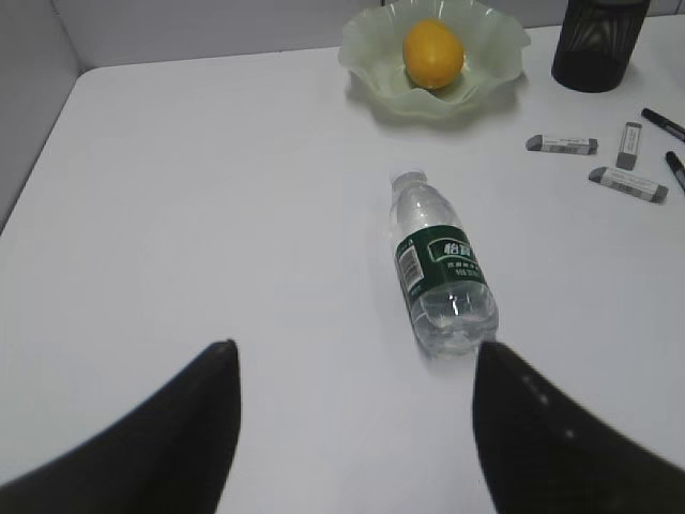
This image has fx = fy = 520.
Not the length, the width: how wide is the bottle?
A) 0.041 m
B) 0.029 m
C) 0.081 m
D) 0.058 m
-> D
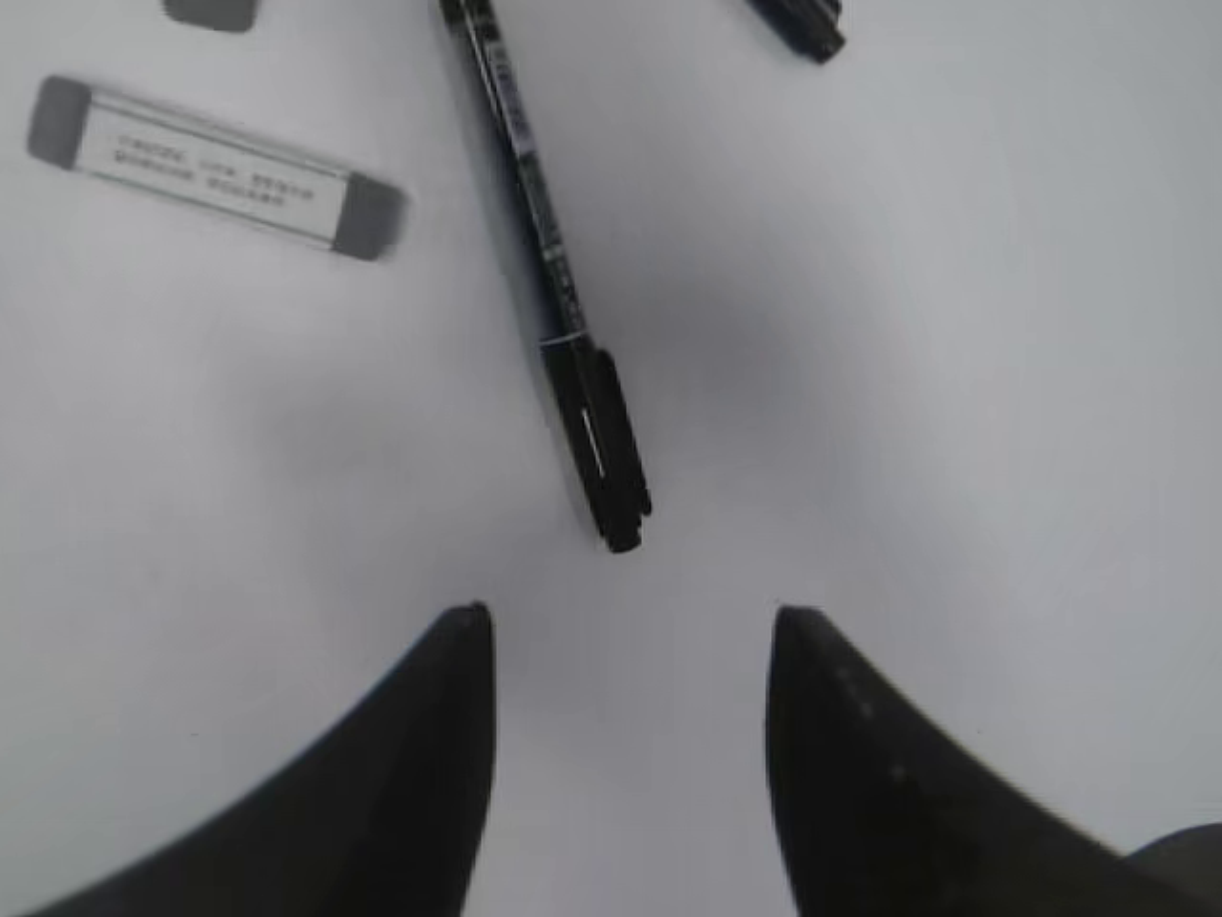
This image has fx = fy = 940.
Not the length, the width: how wide is the small grey-and-white rectangular eraser at pixel (159, 151)? Report lengths in meters.
-> 0.015 m
